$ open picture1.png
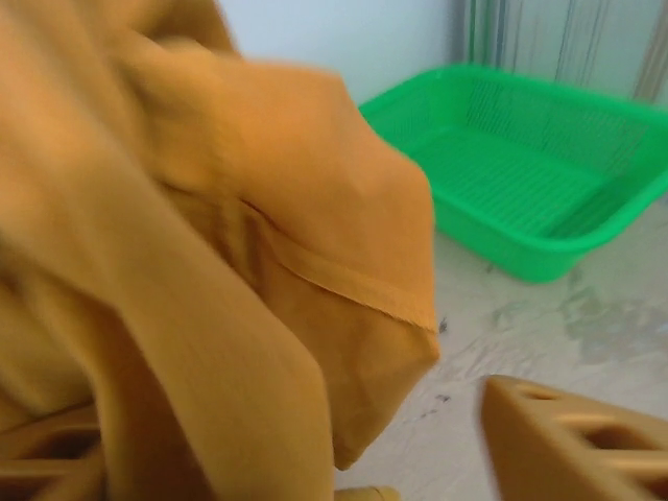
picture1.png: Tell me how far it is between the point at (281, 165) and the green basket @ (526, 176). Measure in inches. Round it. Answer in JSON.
{"answer_in": 22}
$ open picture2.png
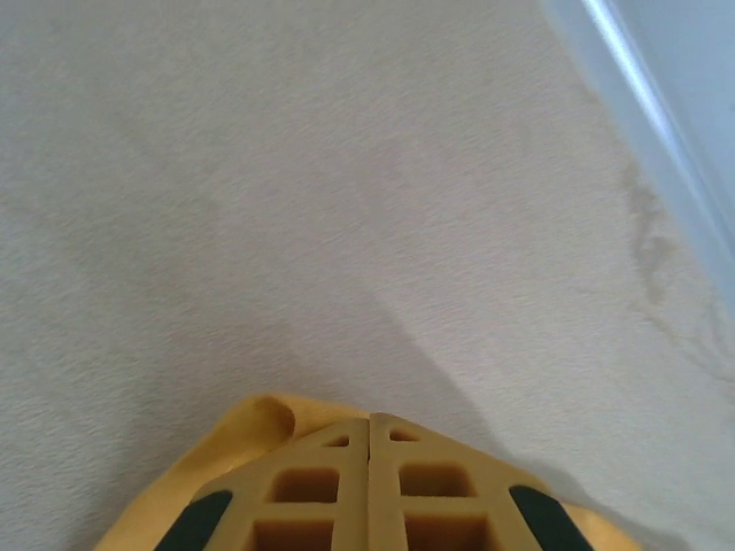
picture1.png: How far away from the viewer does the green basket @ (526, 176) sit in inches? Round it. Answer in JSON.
{"answer_in": 22}
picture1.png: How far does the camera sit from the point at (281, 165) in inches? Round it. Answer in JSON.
{"answer_in": 3}
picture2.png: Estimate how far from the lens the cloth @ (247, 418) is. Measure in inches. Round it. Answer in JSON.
{"answer_in": 4}
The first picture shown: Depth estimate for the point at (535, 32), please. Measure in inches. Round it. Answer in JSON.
{"answer_in": 23}
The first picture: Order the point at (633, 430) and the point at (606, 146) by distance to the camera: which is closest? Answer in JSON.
{"answer": "point at (633, 430)"}
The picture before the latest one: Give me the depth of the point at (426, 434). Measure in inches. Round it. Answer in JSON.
{"answer_in": 14}
